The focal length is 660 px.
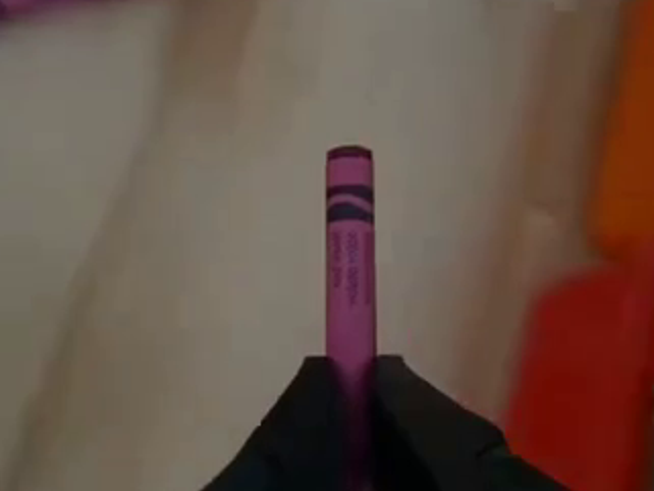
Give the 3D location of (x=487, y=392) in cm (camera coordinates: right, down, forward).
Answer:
(5.7, 5.2, 23.4)

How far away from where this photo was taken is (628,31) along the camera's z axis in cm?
27.3

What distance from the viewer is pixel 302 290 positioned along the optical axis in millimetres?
208

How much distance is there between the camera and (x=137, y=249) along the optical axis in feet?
0.617

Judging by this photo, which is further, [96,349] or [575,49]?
[575,49]

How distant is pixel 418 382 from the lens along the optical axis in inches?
3.73

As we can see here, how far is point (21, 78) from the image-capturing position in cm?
17.9

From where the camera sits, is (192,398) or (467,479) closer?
(467,479)

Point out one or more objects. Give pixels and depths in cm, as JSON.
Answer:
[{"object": "magenta crayon", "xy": [351, 253], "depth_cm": 10.3}]

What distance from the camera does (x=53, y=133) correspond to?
18.1 centimetres

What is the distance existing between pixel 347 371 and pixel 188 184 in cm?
11.3

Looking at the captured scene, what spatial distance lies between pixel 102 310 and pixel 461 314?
0.120m

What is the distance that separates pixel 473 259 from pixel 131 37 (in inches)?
5.28

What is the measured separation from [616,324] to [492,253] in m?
0.055

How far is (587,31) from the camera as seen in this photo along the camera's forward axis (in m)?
0.267

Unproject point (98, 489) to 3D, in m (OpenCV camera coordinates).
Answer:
(-0.064, 0.068, 0.178)

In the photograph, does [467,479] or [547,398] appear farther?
[547,398]

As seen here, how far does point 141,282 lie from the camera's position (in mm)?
188
